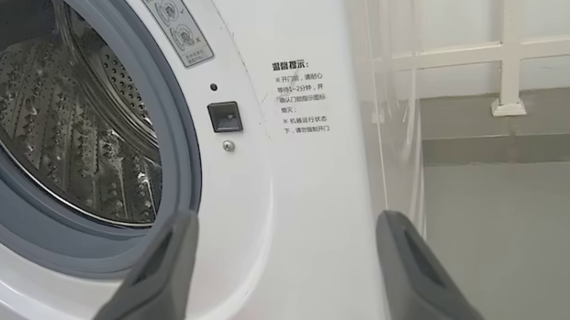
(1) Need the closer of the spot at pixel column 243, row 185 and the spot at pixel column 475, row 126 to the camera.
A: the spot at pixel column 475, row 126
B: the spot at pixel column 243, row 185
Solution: B
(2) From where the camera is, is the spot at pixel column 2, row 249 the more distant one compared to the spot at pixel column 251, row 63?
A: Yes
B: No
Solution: A
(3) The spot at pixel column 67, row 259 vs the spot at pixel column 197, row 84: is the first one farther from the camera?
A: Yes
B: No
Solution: A
